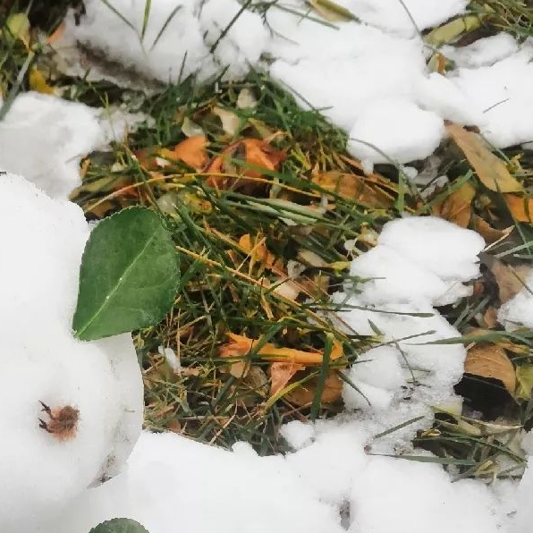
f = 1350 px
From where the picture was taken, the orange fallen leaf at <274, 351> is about 16.4 inches away.
